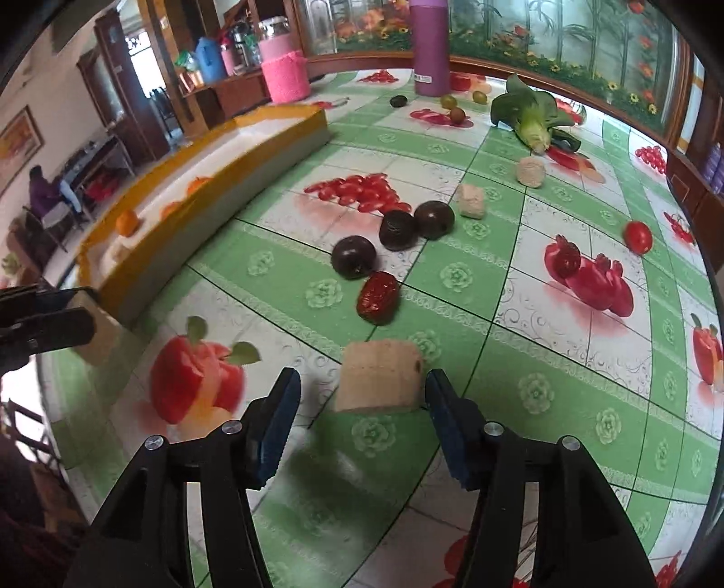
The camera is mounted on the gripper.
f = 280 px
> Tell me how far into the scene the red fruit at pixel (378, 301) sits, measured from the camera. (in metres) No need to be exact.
0.14m
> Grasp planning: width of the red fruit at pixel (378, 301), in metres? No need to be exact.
0.02m
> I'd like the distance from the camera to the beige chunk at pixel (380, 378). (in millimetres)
106mm
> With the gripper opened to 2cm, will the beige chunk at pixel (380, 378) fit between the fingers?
no
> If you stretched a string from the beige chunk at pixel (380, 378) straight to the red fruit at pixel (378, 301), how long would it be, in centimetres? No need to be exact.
5cm
